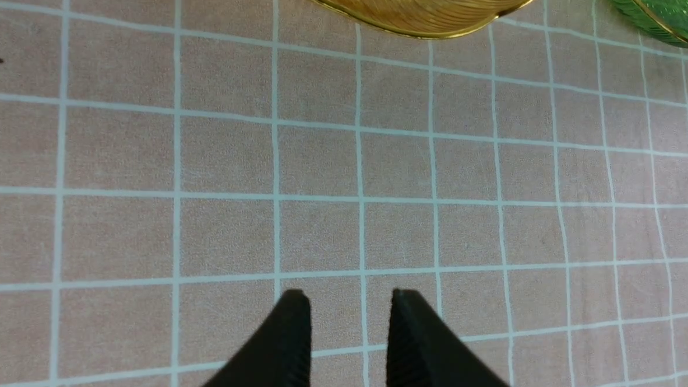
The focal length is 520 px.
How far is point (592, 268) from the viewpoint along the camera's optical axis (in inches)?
13.92

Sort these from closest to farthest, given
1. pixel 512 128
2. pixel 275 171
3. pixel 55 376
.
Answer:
pixel 55 376 < pixel 275 171 < pixel 512 128

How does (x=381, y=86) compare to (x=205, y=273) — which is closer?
(x=205, y=273)

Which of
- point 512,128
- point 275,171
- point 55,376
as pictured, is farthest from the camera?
point 512,128

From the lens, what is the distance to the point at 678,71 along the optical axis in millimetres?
419

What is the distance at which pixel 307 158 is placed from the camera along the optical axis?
0.905 feet

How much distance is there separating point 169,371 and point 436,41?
0.233 metres

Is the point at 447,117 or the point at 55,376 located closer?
the point at 55,376

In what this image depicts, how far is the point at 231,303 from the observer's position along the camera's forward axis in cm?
25.0

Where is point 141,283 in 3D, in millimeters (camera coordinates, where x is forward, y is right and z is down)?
(235, -90, 40)

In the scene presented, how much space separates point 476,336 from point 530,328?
4.1 cm

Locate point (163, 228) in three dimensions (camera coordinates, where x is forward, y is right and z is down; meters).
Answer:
(0.241, -0.083, 0.016)

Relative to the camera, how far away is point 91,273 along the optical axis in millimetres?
227

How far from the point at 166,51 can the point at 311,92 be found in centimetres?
7.5

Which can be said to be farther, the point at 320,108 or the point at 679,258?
the point at 679,258

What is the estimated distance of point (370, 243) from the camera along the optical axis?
0.936 feet

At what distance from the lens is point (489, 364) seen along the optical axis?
310 millimetres

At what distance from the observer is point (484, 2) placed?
1.044 feet

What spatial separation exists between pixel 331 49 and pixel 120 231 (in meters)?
0.144

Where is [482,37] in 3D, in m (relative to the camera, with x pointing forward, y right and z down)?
(0.337, 0.088, -0.099)

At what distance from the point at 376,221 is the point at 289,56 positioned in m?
0.100

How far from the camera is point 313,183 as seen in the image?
275 millimetres

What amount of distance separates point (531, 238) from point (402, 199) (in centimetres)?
9.6
